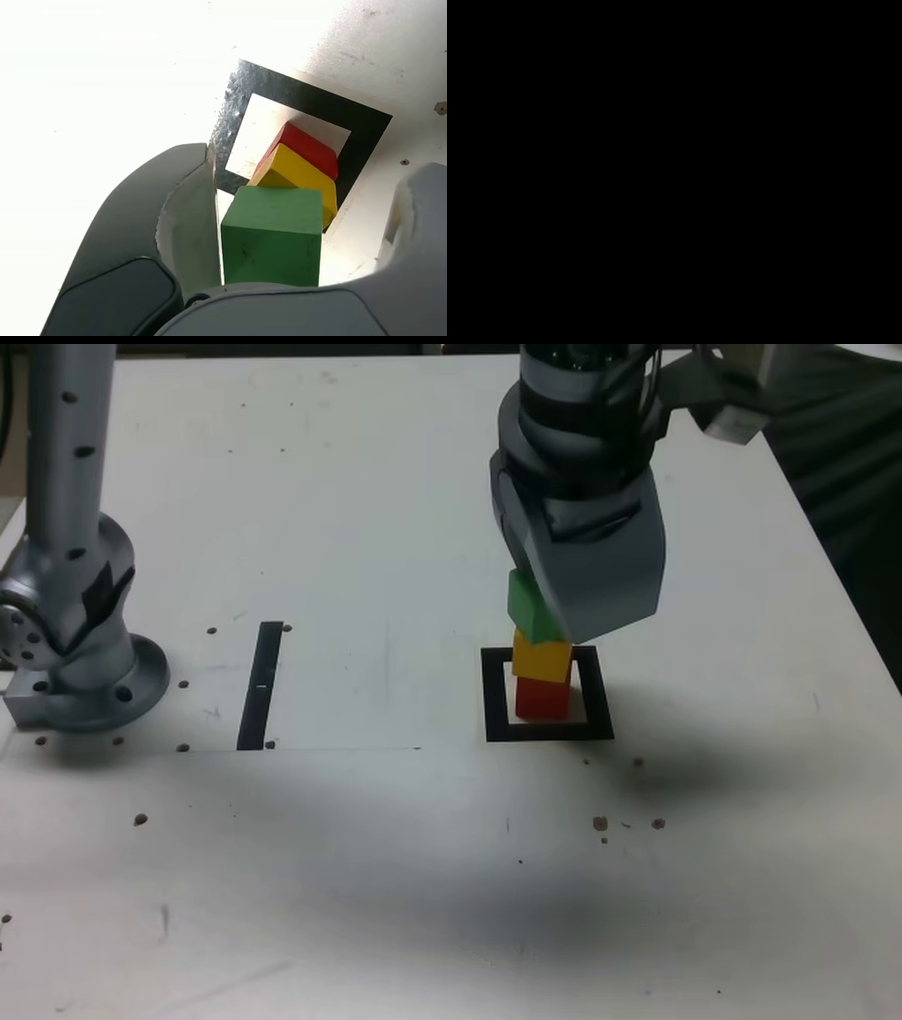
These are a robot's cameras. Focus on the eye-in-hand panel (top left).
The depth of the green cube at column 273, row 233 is 5.2 in.
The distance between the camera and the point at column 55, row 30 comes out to 10.1 in.
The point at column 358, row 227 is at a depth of 10.0 in.
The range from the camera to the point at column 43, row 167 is 12.2 in.
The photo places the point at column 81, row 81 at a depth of 10.5 in.
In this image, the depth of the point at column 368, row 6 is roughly 7.9 in.
